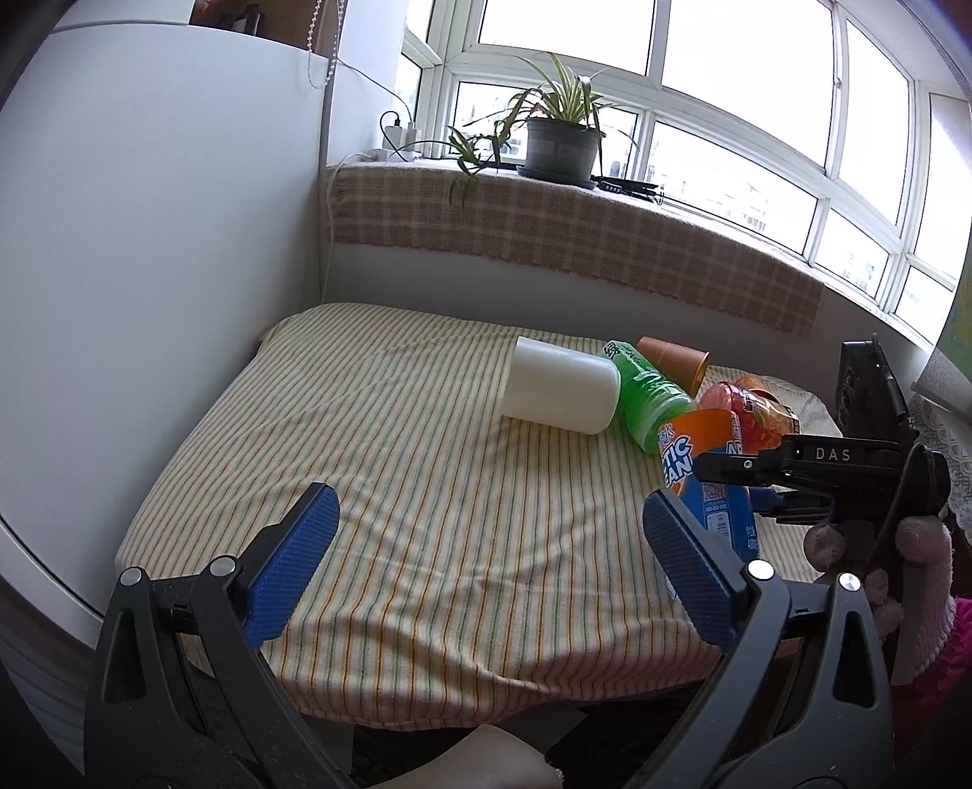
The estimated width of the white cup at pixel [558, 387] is 10 cm.
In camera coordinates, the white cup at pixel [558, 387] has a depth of 30 cm.
